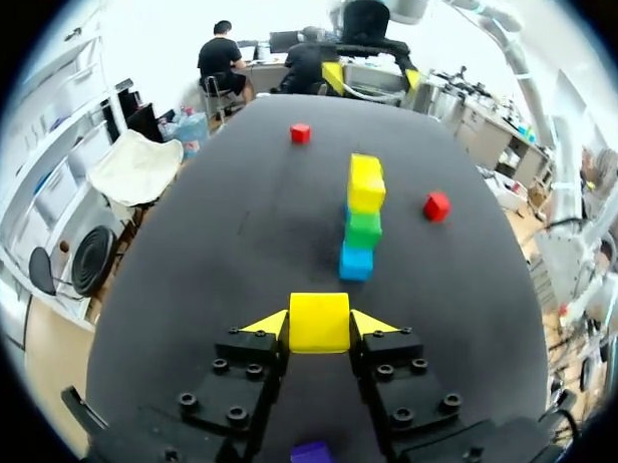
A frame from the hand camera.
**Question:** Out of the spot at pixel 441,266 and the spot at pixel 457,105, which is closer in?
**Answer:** spot at pixel 441,266

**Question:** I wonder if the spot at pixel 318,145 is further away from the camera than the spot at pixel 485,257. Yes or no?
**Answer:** yes

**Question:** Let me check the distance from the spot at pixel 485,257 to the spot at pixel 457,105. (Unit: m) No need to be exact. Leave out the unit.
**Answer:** 2.24

